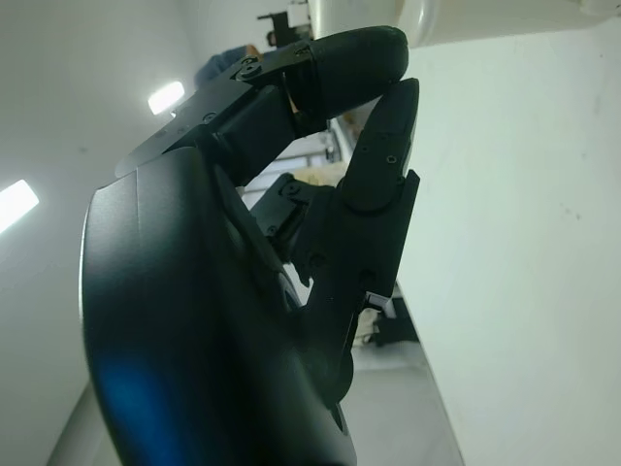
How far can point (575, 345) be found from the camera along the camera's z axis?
0.216 m

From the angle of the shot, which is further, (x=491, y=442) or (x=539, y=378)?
(x=491, y=442)

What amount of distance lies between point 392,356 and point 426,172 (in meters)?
1.532

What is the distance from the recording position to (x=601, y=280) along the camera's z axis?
0.186m

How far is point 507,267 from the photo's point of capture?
0.283 m

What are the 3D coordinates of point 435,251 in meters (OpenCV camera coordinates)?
(0.212, 0.043, 0.461)

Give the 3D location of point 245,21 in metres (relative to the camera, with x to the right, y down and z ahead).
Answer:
(-0.684, -2.394, 3.383)

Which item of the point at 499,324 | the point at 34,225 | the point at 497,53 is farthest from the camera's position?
the point at 34,225

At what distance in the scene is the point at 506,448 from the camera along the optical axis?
0.350 meters

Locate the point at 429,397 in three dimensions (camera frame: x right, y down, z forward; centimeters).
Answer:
(62.8, 85.6, 142.8)

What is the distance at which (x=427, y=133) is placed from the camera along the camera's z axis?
41.2cm

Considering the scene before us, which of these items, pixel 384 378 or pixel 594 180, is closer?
pixel 594 180

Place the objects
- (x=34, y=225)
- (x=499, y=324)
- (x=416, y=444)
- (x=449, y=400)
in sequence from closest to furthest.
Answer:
(x=499, y=324) < (x=449, y=400) < (x=416, y=444) < (x=34, y=225)

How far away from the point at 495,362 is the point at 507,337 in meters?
0.056

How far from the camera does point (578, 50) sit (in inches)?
6.72

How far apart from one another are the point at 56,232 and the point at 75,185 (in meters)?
0.387

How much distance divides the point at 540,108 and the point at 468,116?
3.85 inches

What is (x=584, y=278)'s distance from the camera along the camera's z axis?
0.199 meters

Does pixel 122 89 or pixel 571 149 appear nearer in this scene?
pixel 571 149

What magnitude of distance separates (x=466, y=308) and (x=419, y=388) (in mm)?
1366

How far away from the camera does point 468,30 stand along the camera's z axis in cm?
13.9

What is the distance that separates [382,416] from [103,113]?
301.6cm

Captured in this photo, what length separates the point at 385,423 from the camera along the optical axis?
1346mm
